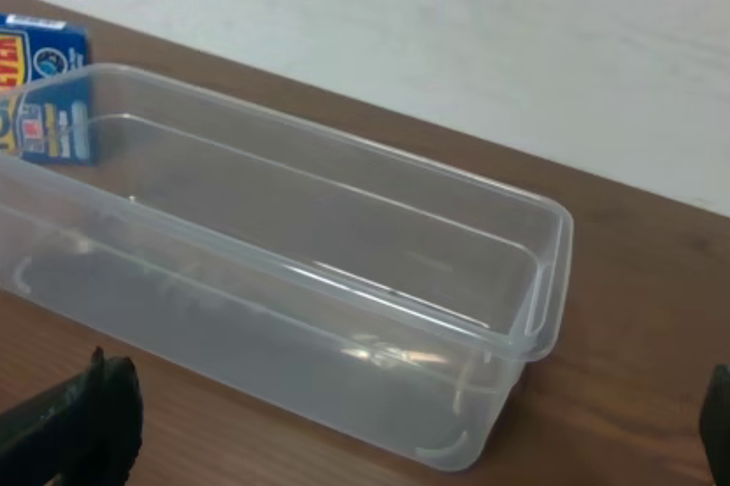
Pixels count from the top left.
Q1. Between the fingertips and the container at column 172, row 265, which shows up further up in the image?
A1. The container at column 172, row 265

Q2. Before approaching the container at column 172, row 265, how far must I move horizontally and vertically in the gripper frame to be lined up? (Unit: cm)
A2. Left 11.4 cm, then down 6.5 cm

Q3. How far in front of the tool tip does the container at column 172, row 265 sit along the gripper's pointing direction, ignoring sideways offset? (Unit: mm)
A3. 152 mm

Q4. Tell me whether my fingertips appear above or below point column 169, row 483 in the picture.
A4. Above

